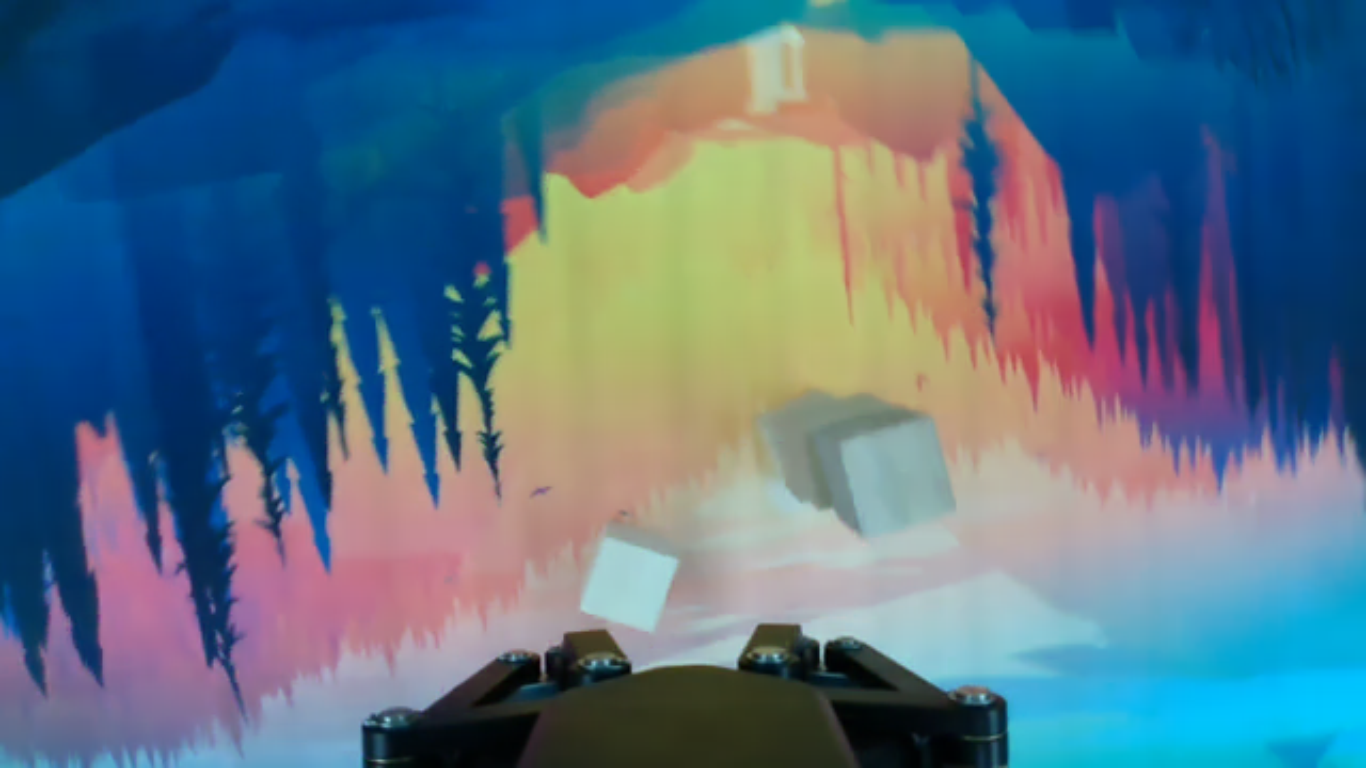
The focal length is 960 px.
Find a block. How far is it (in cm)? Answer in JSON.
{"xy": [632, 572], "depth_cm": 36.5}
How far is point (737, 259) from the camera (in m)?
0.39
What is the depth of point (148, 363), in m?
0.37
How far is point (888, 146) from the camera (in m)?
0.39
